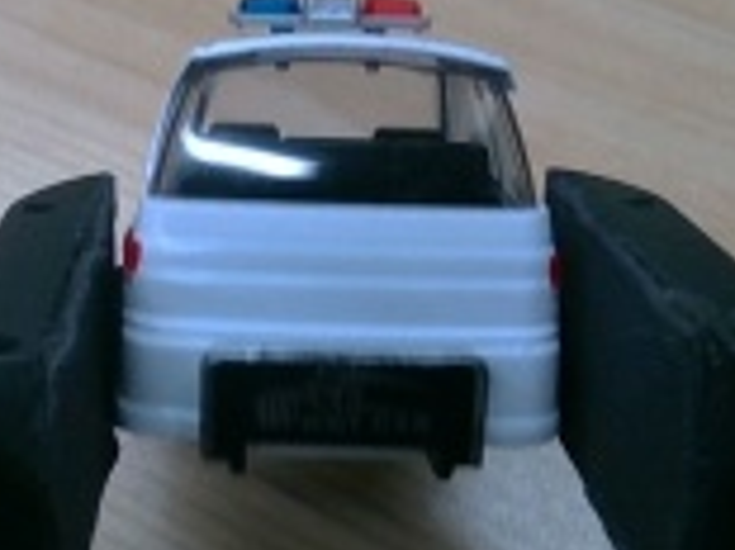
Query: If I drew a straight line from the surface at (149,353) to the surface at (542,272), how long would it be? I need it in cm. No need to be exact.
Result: 3cm
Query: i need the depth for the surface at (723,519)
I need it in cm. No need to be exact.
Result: 8cm
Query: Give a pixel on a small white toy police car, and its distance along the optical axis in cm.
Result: (334,234), 8cm
